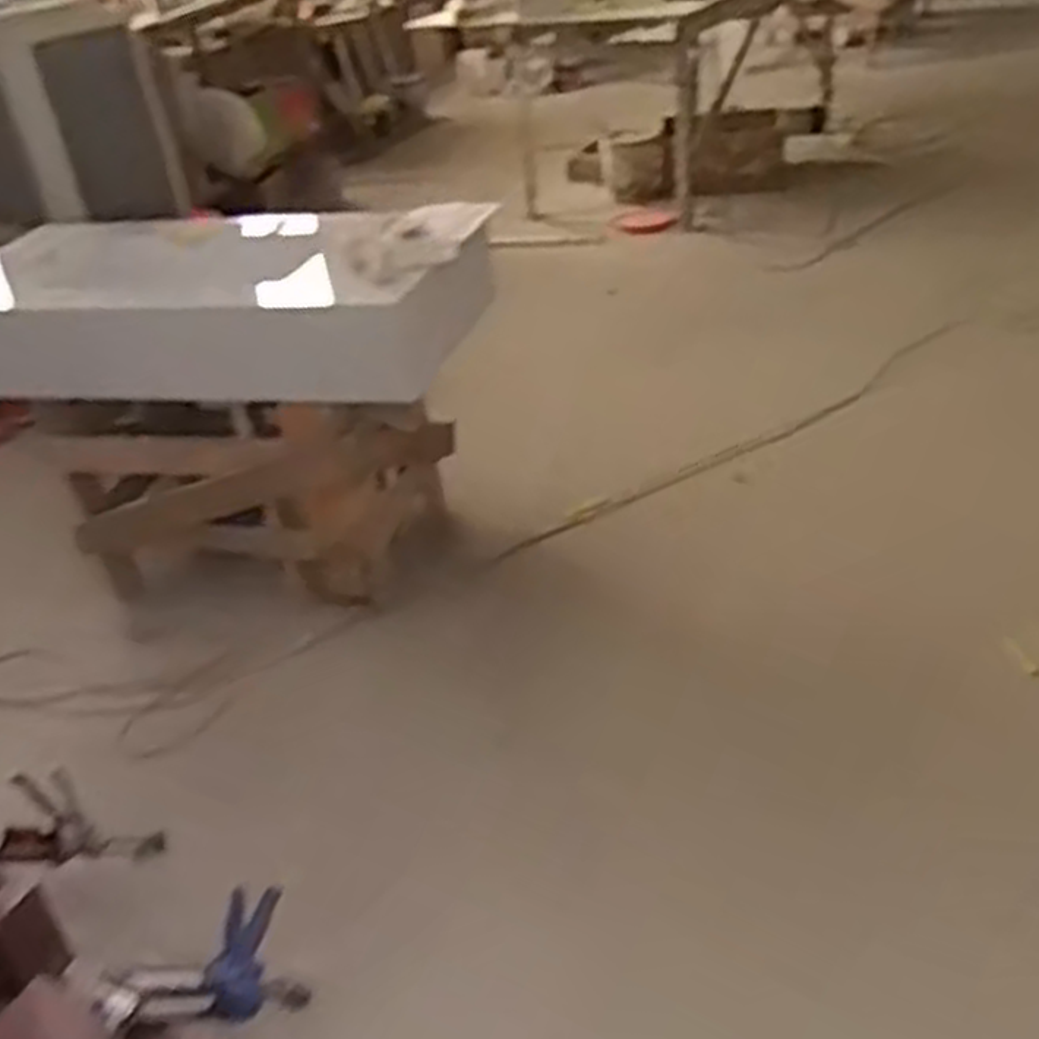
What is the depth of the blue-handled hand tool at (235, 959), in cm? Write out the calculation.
Edge pixels: (109, 1031), (304, 984)
Actual size parallel to the image plane ≈ 28.3 cm
Apparent size = √((304 - 109)² + (1031 - 984)²) = 201 px
Focal length ≈ 1140 px
Depth = focal length × actual size / apparent size = 1140 × 28.3 / 201 = 160.5 cm
